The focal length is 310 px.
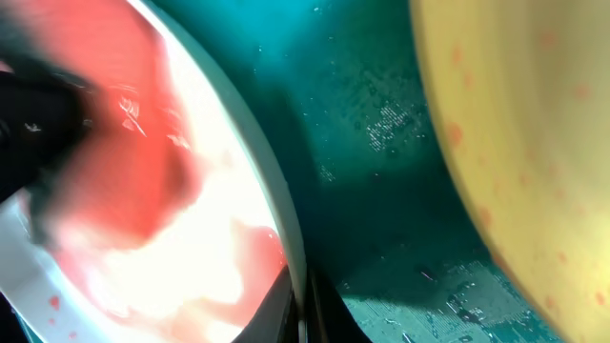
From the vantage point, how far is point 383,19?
2.63 inches

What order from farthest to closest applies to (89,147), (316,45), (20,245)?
(20,245) → (89,147) → (316,45)

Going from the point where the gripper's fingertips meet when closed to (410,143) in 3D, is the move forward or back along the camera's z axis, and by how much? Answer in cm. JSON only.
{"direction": "back", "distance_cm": 2.1}

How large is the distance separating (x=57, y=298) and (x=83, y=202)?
0.067 metres

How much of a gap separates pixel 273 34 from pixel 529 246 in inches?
2.80

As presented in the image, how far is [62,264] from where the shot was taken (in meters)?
0.142

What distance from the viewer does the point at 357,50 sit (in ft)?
0.234

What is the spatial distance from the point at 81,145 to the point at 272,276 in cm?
8.1

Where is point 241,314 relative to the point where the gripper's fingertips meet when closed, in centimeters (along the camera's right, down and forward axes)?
(-2.1, 1.6, 1.2)

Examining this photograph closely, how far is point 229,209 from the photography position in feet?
0.311

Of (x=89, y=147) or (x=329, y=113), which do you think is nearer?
(x=329, y=113)

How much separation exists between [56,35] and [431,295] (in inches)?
5.36

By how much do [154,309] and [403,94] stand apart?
5.07 inches

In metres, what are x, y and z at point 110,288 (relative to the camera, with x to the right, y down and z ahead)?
(-0.086, 0.053, 0.137)

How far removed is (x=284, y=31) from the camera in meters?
0.077

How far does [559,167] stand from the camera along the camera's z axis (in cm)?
5.4

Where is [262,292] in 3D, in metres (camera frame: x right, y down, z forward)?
(-0.013, 0.040, 0.100)

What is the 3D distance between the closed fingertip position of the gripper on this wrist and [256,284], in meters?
0.015

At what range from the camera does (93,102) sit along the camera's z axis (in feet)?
0.328

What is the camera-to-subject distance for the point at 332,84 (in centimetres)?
7.7

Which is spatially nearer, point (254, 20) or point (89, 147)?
point (254, 20)

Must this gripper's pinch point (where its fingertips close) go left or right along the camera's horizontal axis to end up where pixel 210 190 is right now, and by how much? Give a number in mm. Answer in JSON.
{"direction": "left", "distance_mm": 28}

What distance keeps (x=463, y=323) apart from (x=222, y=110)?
0.087m

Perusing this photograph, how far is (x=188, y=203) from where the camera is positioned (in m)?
0.101

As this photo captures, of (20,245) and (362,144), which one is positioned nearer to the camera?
(362,144)

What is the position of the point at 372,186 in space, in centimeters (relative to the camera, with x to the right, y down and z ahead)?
(1.8, 0.4, 8.1)

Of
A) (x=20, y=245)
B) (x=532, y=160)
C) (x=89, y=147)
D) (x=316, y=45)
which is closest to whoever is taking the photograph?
(x=532, y=160)
